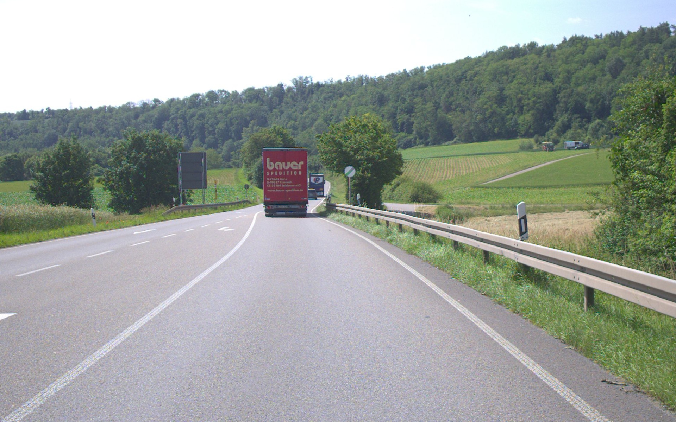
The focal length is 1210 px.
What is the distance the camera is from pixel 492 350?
11.5 meters

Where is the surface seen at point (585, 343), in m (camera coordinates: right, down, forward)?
(2.38, 1.29, 11.49)

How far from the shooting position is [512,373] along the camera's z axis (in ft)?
33.0

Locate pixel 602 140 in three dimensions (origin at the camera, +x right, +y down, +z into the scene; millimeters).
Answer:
(5552, -1374, 25106)

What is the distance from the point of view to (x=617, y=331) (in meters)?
11.7

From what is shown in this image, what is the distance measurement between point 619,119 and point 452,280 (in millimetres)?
6942

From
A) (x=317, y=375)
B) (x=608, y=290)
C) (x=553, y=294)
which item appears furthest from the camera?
(x=553, y=294)

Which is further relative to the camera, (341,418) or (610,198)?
(610,198)

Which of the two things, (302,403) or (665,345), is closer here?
(302,403)

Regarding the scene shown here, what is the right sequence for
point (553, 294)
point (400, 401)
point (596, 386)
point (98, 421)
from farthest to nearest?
1. point (553, 294)
2. point (596, 386)
3. point (400, 401)
4. point (98, 421)

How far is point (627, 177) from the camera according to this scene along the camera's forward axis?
24.9m

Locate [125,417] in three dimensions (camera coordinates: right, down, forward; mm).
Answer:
(-1414, 1417, 8130)

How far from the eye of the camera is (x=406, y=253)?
28170mm

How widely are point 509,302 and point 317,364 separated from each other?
5.86 metres

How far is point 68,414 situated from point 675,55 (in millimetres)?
17228

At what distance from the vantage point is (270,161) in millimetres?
67945

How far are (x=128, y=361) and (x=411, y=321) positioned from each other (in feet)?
14.0

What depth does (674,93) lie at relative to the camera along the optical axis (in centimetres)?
2295

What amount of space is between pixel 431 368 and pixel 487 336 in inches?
93.4

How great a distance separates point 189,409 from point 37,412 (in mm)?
1031

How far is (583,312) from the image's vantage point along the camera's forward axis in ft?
43.7

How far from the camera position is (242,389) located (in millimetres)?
9230
